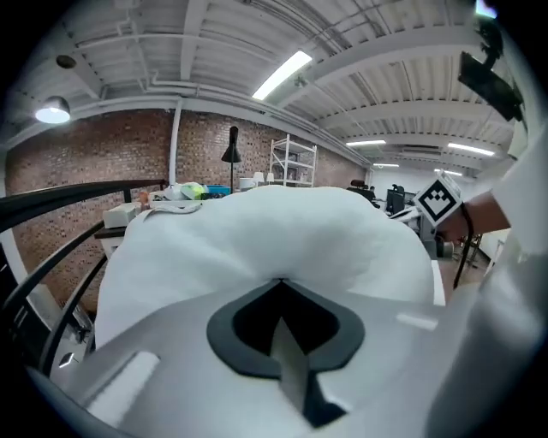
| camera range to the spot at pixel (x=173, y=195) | 0.548 m |
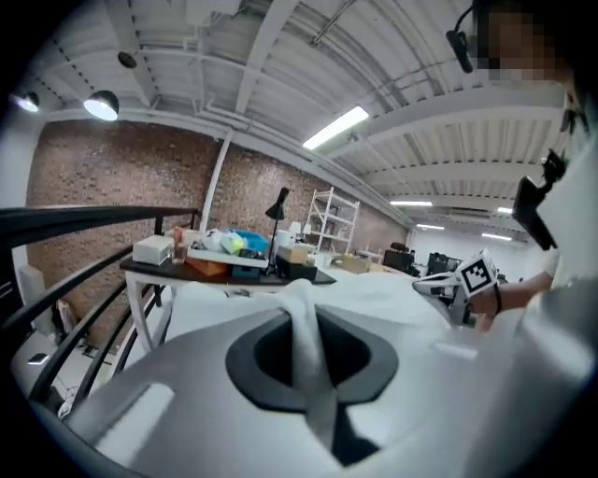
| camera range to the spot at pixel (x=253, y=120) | 1.909 m |
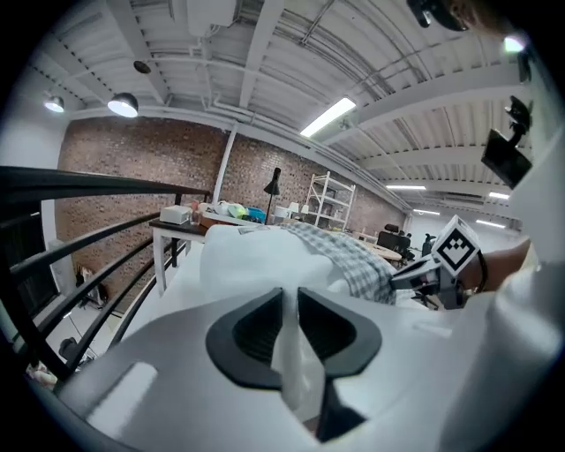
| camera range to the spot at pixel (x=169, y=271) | 1.111 m |
